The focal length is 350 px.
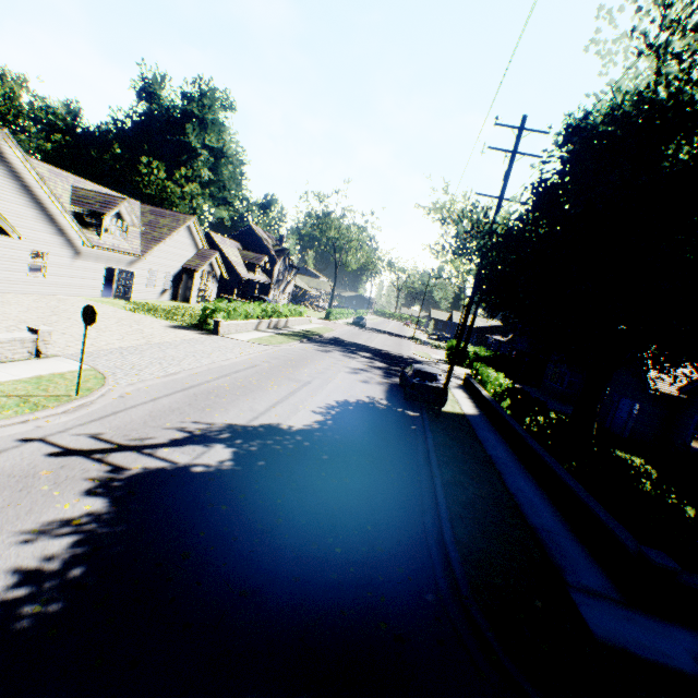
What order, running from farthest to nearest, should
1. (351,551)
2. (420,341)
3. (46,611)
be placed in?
(420,341), (351,551), (46,611)

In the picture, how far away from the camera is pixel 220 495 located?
6445 millimetres

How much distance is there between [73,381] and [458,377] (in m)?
24.8

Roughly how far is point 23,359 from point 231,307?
13.7m

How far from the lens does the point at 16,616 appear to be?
3682mm

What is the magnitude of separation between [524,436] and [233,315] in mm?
18799

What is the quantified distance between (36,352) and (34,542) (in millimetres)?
8382

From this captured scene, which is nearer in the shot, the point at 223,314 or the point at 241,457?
the point at 241,457

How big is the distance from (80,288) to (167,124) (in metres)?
54.7

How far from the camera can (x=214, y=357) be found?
15789 mm

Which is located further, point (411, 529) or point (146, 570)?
point (411, 529)

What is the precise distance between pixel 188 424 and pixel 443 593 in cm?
682

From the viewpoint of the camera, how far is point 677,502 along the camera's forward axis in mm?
7246

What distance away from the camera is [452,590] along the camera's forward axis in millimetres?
5531

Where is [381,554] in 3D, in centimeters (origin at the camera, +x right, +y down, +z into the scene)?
(55, 351, 596)

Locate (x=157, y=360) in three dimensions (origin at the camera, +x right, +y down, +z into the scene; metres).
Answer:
(-7.28, 0.44, 13.28)

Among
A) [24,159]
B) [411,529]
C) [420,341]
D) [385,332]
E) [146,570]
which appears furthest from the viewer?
[385,332]

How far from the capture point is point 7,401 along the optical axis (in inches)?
302

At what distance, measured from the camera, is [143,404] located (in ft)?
30.8

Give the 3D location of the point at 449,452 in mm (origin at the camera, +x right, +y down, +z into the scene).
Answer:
(3236, 3306, 11195)

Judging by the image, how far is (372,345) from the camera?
117 ft

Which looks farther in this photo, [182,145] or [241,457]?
[182,145]

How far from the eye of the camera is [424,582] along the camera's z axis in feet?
18.2
